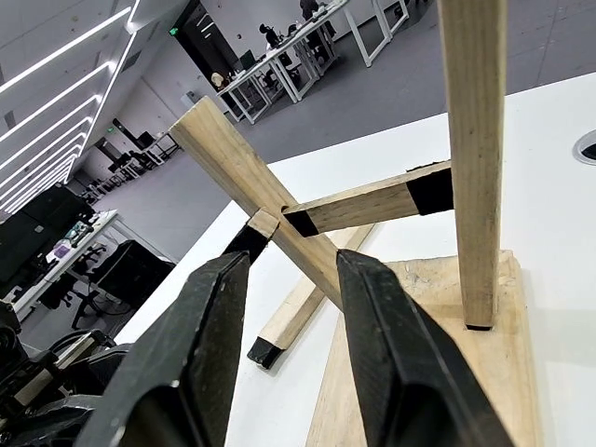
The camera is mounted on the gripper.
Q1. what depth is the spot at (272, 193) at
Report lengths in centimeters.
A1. 21.0cm.

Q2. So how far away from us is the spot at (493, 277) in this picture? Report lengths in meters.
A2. Its depth is about 0.167m.

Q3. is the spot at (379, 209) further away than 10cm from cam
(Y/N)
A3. Y

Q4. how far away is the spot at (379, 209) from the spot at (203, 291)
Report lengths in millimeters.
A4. Somewhere around 134mm.

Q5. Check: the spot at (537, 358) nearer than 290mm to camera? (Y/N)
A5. Y

